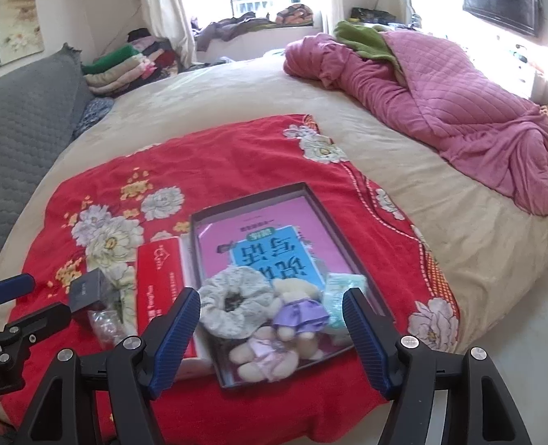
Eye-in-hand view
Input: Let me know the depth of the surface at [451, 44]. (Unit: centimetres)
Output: 66.9 centimetres
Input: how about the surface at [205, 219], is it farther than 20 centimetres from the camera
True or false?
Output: true
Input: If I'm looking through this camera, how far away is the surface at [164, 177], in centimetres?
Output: 58.5 centimetres
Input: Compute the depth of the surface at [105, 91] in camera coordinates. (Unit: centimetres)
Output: 139.0 centimetres
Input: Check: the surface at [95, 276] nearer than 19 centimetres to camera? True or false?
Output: false
